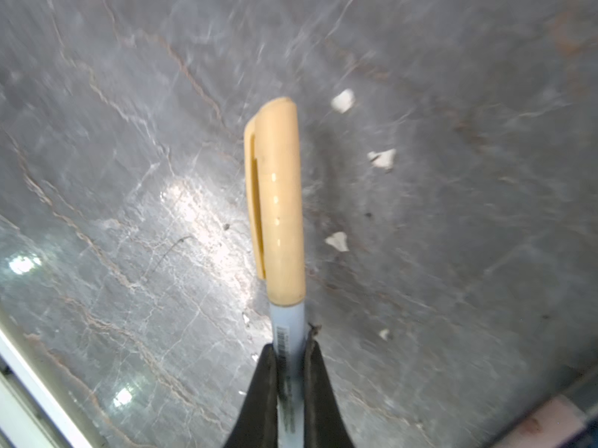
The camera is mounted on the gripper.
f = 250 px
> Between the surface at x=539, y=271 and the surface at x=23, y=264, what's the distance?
255mm
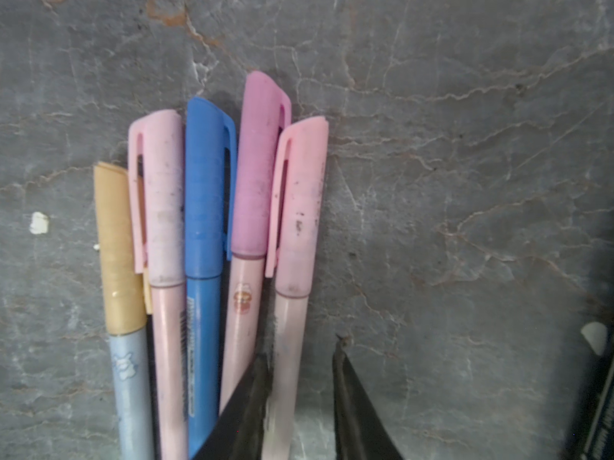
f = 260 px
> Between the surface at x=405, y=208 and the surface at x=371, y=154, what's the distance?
23mm
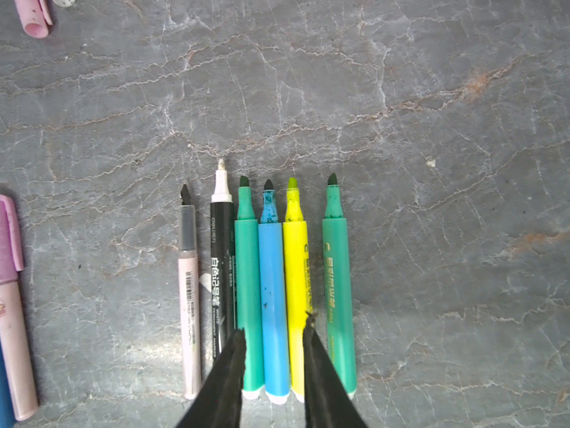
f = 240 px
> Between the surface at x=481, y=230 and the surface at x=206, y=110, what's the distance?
194mm
